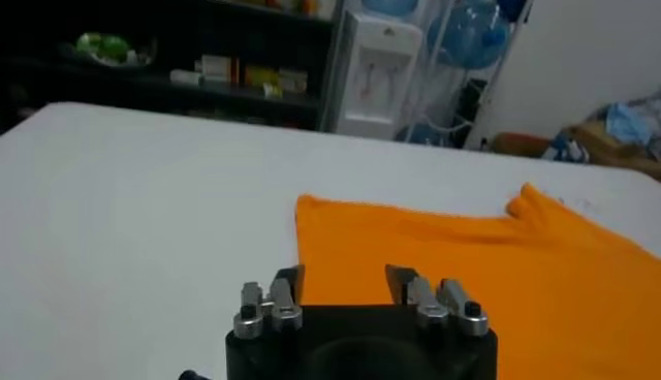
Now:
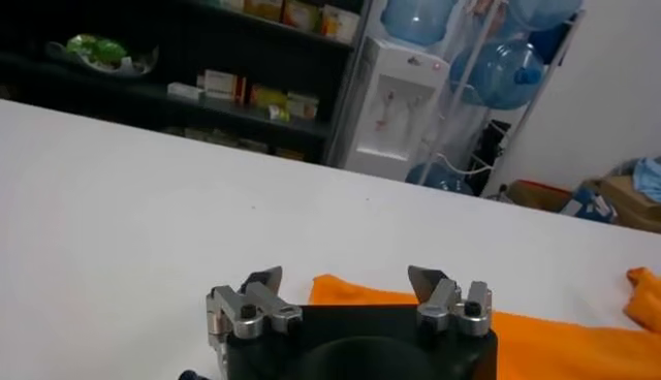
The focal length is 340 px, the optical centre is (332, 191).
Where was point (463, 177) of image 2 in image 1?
[447, 134]
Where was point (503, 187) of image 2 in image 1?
[484, 140]
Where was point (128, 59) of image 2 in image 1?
[132, 52]
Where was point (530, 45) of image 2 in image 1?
[497, 7]
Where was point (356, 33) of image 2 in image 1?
[336, 9]
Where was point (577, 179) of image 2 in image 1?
[556, 127]
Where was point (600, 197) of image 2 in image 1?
[574, 143]
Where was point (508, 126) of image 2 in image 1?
[484, 83]
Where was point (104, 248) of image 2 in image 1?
[179, 187]
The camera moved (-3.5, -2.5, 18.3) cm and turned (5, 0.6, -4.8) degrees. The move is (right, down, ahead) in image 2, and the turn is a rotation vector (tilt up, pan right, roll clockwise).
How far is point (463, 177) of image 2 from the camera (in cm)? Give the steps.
Match in image 1: (447, 134)
Lens distortion: small
With the camera's turn undone = (447, 134) rotated by (-5, -0.6, 4.8) degrees = (445, 174)
Disparity in x = 445 - 463 = -18 px
Pixels from centre = 445 - 332 = 113 px
Depth = (focal length * move right - pixels from centre * move ahead) / disparity = (340 * (-3.5) - 113 * 18.3) / (-18) = (-1190 - 2067.9) / (-18) = -3257.9 / (-18) = 181.0 cm
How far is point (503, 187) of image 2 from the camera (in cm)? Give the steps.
Match in image 1: (484, 140)
Lens distortion: small
With the camera's turn undone = (484, 140) rotated by (-5, -0.6, 4.8) degrees = (481, 183)
Disparity in x = 481 - 503 = -22 px
Pixels from centre = 481 - 332 = 149 px
Depth = (focal length * move right - pixels from centre * move ahead) / disparity = (340 * (-3.5) - 149 * 18.3) / (-22) = (-1190 - 2726.7) / (-22) = -3916.7 / (-22) = 178.0 cm
